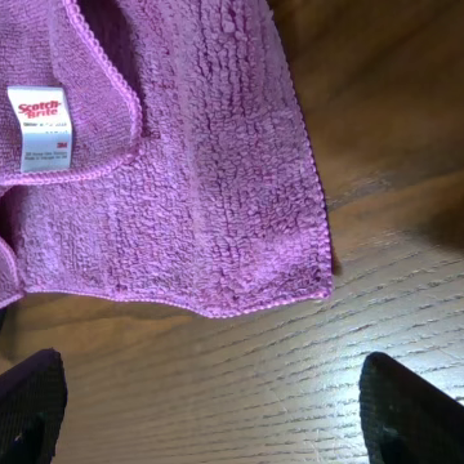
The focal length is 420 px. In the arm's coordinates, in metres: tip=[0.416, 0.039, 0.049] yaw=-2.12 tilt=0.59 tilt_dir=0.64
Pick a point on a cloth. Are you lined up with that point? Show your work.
Cloth: pixel (179, 219)
Going straight down, the gripper lands at: (291, 309)
Offset right in the picture ≈ -0.050 m
Offset up in the picture ≈ 0.024 m
Picture right, in the arm's axes = (cos(yaw), sin(yaw)) = (cos(-2.12), sin(-2.12)) = (-0.522, -0.853)
Picture up, in the arm's axes = (-sin(yaw), cos(yaw)) = (0.853, -0.522)
Move = offset right * picture right + offset up * picture up = -0.050 * (-0.522, -0.853) + 0.024 * (0.853, -0.522) = (0.047, 0.030) m
Goal = tip + move = (0.416, 0.039) + (0.047, 0.030) = (0.463, 0.069) m
Length of the move = sqrt(0.047^2 + 0.030^2) = 0.056 m
Lined up (within 0.02 m)? 0.056 >= 0.02, so no
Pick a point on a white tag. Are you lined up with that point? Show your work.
White tag: pixel (39, 102)
Going straight down, the gripper lands at: (291, 309)
Offset right in the picture ≈ -0.099 m
Offset up in the picture ≈ 0.068 m
Picture right, in the arm's axes = (cos(yaw), sin(yaw)) = (cos(-2.12), sin(-2.12)) = (-0.522, -0.853)
Picture up, in the arm's axes = (-sin(yaw), cos(yaw)) = (0.853, -0.522)
Move = offset right * picture right + offset up * picture up = -0.099 * (-0.522, -0.853) + 0.068 * (0.853, -0.522) = (0.110, 0.049) m
Goal = tip + move = (0.416, 0.039) + (0.110, 0.049) = (0.526, 0.088) m
Length of the move = sqrt(0.110^2 + 0.049^2) = 0.120 m
Lined up (within 0.02 m)? 0.120 >= 0.02, so no
